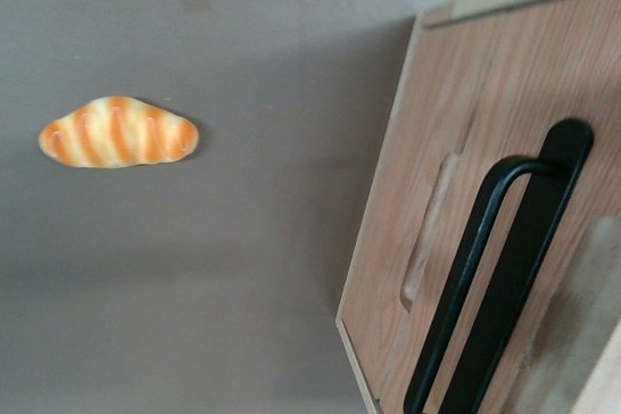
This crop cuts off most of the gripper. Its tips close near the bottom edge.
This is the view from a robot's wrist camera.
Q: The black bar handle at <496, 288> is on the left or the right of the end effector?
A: Right.
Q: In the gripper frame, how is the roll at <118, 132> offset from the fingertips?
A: Left 15.1 centimeters; up 12.6 centimeters; forward 24.9 centimeters.
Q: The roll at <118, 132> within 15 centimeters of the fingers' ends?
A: No.
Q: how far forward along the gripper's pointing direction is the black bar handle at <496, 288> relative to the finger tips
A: 8.3 centimeters.
